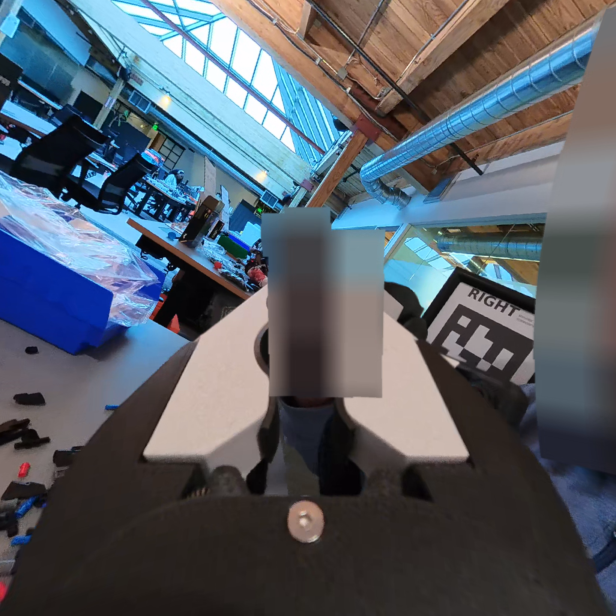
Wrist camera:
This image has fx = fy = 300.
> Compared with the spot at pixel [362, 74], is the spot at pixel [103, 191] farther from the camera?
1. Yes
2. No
2. No
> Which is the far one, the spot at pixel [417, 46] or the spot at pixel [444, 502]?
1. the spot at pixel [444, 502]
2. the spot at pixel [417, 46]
2. the spot at pixel [417, 46]
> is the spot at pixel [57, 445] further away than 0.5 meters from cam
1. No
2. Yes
1. No
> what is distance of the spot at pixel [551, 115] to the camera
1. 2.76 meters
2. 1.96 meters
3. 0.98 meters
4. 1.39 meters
1. 2.76 meters
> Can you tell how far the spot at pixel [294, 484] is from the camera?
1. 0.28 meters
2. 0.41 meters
2. 0.41 meters
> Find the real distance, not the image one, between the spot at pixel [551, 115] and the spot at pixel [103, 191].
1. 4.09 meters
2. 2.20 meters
1. 4.09 meters
